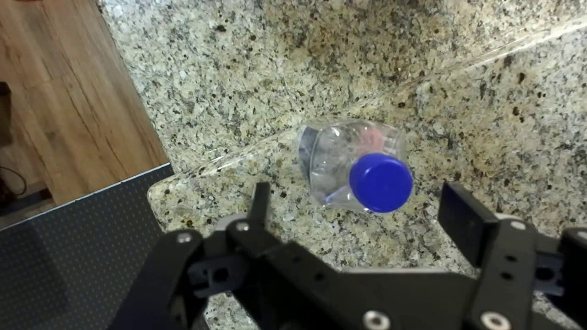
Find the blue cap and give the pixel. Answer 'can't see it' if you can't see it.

column 380, row 182

